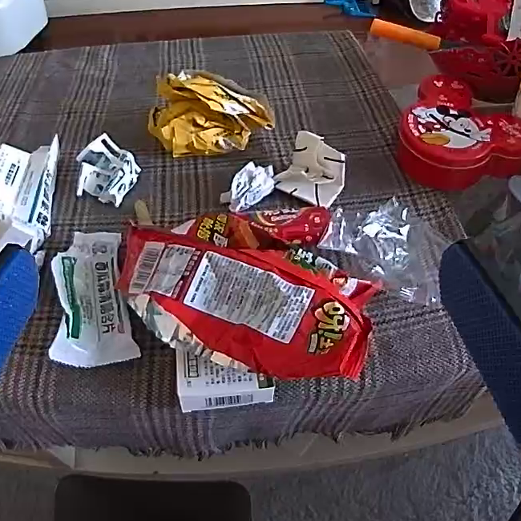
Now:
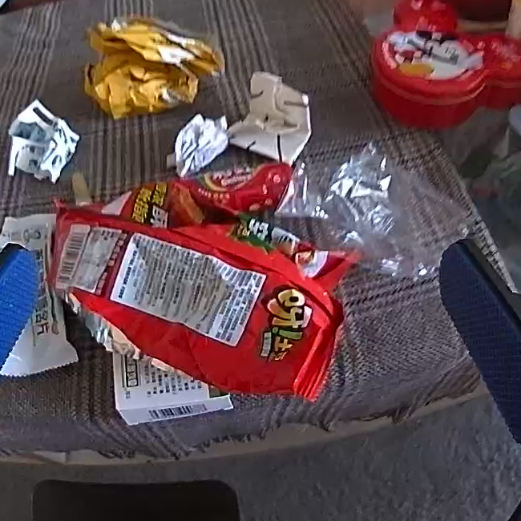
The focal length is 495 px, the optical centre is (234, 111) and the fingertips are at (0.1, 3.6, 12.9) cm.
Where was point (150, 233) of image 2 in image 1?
[221, 252]
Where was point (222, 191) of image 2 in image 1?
[271, 225]
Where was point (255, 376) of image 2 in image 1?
[304, 366]
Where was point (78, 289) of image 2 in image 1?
[156, 293]
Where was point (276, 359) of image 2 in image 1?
[322, 354]
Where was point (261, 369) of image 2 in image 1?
[309, 361]
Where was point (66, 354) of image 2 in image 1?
[129, 351]
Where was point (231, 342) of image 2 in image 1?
[285, 340]
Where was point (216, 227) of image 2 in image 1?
[273, 251]
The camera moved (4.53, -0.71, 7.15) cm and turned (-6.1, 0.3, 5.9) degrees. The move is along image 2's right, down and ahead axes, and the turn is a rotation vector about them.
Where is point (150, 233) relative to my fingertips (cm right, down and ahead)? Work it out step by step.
In image 1: (221, 252)
Lens distortion: small
With the camera's turn undone = (221, 252) rotated by (6.1, -0.3, -5.9) degrees = (230, 197)
Parallax in x = 230 - 150 = 80 px
Pixels from centre = 230 - 234 = -4 px
Depth = (focal length * move right - pixels from centre * move ahead) / parallax = (495 * 4.53 - (-4) * 7.15) / 80 = (2242.35 - (-28.6)) / 80 = 2270.95 / 80 = 28.4 cm
Right of the camera: about -4.9 cm
Down from the camera: about 7.3 cm
From the fingertips = (right, down, depth) - fingertips = (-4.9, 7.3, 28.4) - (0.1, 3.6, 12.9) = (-5.0, 3.7, 15.5) cm
Between the fingers? no
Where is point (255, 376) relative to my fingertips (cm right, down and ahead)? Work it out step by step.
In image 1: (304, 366)
Lens distortion: large, but it mostly cancels out here
With the camera's turn undone = (304, 366) rotated by (6.1, -0.3, -5.9) degrees = (320, 295)
Parallax in y = 295 - 376 = -81 px
Pixels from centre = 295 - 111 = 184 px
Depth = (focal length * move down - pixels from centre * move ahead) / parallax = (495 * (-0.71) - 184 * 7.15) / (-81) = (-351.45 - 1315.6) / (-81) = -1667.05 / (-81) = 20.6 cm
Right of the camera: about 1.0 cm
Down from the camera: about 12.3 cm
From the fingertips = (right, down, depth) - fingertips = (1.0, 12.3, 20.6) - (0.1, 3.6, 12.9) = (0.9, 8.7, 7.7) cm
Between the fingers? no
